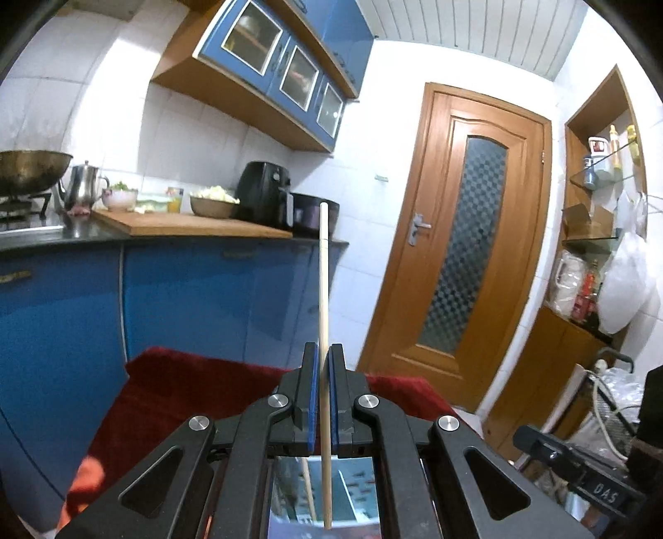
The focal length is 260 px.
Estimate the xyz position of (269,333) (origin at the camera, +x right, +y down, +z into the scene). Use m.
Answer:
(-0.233, 0.205, 1.033)

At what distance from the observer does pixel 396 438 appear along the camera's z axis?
2.39 inches

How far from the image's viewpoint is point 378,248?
4.734 ft

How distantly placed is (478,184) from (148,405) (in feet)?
5.251

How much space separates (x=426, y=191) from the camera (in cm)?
129.1

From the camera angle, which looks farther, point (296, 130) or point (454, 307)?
point (454, 307)

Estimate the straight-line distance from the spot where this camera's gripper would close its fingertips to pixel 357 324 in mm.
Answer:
1448

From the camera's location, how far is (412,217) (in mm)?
1340

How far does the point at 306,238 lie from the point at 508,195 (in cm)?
114.3

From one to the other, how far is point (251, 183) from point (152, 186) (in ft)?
1.425

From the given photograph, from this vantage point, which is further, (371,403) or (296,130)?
(296,130)

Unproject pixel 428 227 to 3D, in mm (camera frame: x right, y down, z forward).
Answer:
(571, -314, 1317)

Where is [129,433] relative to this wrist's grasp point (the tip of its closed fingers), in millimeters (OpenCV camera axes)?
(-235, 145, 69)

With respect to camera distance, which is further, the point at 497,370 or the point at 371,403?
the point at 497,370

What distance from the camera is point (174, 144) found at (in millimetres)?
810

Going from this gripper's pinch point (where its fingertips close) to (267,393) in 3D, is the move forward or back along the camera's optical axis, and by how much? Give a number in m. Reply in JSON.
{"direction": "forward", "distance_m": 0.244}

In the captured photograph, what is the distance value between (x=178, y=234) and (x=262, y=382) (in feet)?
1.152

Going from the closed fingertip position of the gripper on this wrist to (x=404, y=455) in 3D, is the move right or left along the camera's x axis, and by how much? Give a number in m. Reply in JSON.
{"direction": "right", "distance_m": 0.021}

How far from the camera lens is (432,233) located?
131.2 cm

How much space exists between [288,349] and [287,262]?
0.492 meters

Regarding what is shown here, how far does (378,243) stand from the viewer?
1439mm

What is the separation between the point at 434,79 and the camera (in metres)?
1.130

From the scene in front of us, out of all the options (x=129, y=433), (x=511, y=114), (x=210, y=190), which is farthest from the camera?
(x=511, y=114)

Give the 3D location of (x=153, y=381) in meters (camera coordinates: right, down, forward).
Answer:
(-0.263, 0.149, 0.305)

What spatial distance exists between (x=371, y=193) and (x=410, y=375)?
1.116m

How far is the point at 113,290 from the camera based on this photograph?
37.7 cm

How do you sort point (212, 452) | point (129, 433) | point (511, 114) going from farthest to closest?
1. point (511, 114)
2. point (129, 433)
3. point (212, 452)
